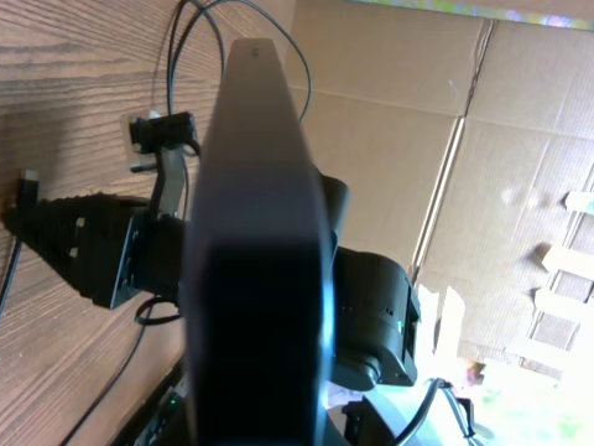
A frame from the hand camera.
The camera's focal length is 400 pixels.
Operator: Does the camera see point [488, 55] at a greater distance than point [364, 304]?
A. Yes
B. No
Robot: A
Operator: Which is the more faraway one, point [12, 227] or point [204, 77]?
A. point [204, 77]
B. point [12, 227]
Robot: A
Operator: How far is point [512, 102] from point [437, 105]?
A. 113 mm
B. 80 mm
C. 222 mm
D. 158 mm
Robot: D
